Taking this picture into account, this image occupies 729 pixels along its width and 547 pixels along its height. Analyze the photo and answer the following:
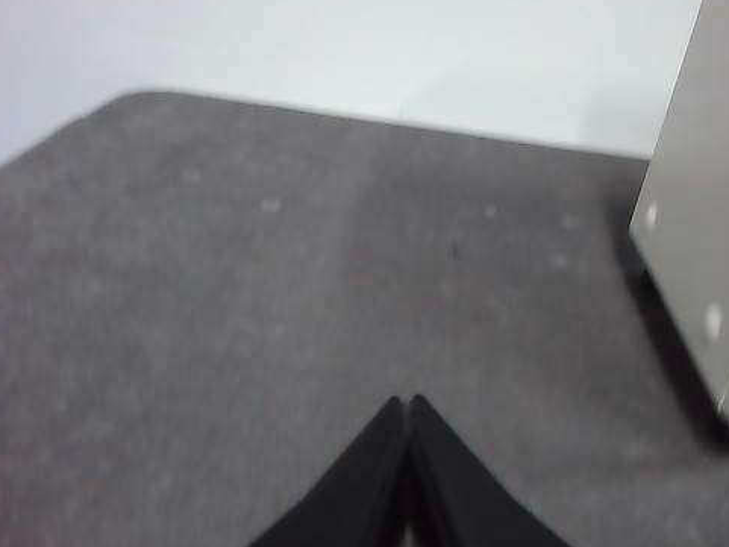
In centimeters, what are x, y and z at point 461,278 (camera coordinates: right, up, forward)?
(6.5, -0.3, 45.6)

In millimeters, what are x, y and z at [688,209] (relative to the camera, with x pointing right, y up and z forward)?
(181, 36, 375)

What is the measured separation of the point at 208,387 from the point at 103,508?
3.08 inches

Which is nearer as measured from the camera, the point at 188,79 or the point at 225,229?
the point at 225,229

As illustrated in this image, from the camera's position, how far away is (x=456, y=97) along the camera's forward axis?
70.4 cm

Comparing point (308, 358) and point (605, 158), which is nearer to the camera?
point (308, 358)

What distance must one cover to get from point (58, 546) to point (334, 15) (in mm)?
550

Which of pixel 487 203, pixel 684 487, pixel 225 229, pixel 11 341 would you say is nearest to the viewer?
pixel 684 487

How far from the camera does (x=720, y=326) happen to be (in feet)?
1.052

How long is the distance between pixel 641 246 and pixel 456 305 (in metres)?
0.134

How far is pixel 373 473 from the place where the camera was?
3.70 inches

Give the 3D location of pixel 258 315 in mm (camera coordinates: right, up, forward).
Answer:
(-60, -24, 396)

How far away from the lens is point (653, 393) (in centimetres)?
36.7

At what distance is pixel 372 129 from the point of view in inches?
27.62

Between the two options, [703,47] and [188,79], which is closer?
[703,47]

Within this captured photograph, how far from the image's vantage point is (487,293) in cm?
44.4

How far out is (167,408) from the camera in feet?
1.068

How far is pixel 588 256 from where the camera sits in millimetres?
502

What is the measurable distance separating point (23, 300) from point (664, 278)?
362mm

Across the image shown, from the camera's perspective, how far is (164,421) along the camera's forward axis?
31.8 cm

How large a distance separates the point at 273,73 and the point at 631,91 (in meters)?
0.367

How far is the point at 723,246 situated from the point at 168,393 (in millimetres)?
276

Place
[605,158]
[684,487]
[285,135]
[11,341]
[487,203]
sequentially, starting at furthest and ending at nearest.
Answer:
[605,158], [285,135], [487,203], [11,341], [684,487]
